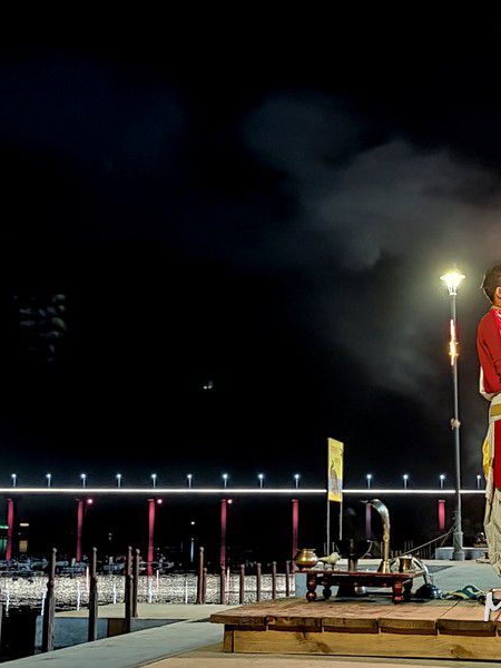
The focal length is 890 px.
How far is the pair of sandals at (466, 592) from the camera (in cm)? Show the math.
Endpoints: (443, 593), (485, 596)
Physical size ~ 36.4 cm
Size in the image = sqrt((485 - 443)**2 + (596 - 593)**2) = 42 px
Depth = focal length * physical size / size in the image = 890 * 36.4 / 42 = 771.3 cm
